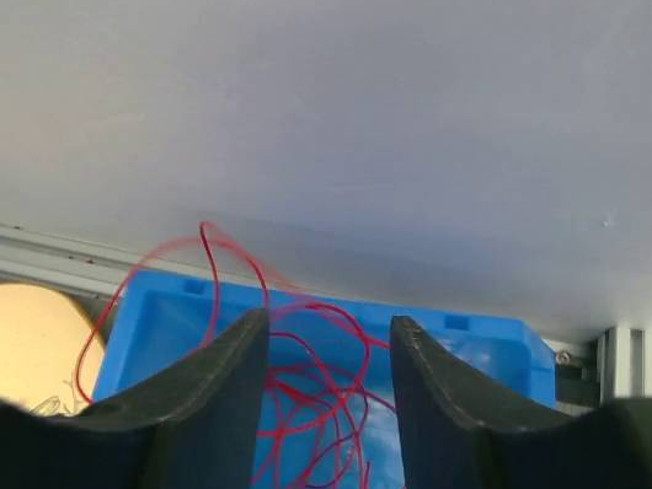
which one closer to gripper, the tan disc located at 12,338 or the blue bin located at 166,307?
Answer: the blue bin
